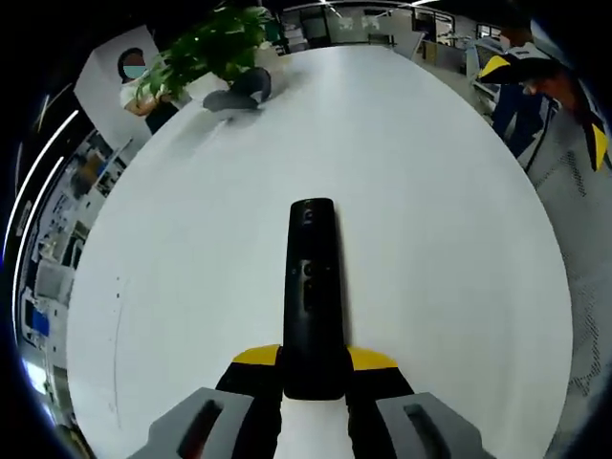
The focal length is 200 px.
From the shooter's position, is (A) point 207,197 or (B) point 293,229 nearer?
(B) point 293,229

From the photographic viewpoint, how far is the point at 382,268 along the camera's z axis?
0.497 feet

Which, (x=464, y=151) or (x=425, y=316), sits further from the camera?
(x=464, y=151)

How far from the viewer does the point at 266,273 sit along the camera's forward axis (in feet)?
0.554

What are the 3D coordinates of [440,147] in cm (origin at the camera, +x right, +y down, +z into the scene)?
(15.9, -12.3, 20.0)

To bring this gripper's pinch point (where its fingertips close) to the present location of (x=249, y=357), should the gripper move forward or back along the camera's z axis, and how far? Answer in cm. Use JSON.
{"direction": "back", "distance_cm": 3.7}

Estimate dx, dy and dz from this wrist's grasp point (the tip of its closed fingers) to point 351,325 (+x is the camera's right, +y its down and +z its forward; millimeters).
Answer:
(28, 8, 13)

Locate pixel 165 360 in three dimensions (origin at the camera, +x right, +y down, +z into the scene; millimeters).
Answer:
(-160, 123, 145)

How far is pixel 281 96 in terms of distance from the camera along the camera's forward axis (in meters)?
0.362

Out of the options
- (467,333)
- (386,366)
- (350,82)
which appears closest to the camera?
(386,366)

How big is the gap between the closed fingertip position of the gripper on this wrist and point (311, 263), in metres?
0.039

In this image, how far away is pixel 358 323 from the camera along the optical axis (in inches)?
5.37

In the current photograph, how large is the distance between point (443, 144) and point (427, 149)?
0.031 m

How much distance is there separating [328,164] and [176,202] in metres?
0.234

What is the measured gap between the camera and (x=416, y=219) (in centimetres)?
16.4

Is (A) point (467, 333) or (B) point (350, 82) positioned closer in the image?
(A) point (467, 333)

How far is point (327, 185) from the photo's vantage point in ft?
0.660

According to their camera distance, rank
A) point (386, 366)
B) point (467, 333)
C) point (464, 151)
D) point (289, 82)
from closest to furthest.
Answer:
point (386, 366), point (467, 333), point (464, 151), point (289, 82)

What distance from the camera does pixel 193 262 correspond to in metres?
0.192

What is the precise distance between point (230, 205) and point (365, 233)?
15.4 centimetres

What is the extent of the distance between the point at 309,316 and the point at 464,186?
201 mm

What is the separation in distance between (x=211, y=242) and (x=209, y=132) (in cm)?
31.5

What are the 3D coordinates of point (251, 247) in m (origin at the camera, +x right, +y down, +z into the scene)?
(-0.060, 0.002, 0.185)

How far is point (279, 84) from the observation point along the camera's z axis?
1.307 feet

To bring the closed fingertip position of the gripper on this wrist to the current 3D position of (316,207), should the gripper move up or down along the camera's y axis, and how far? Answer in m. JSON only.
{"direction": "up", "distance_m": 0.079}

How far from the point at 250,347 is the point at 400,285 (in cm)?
12.8

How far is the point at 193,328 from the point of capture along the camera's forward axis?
0.516 feet
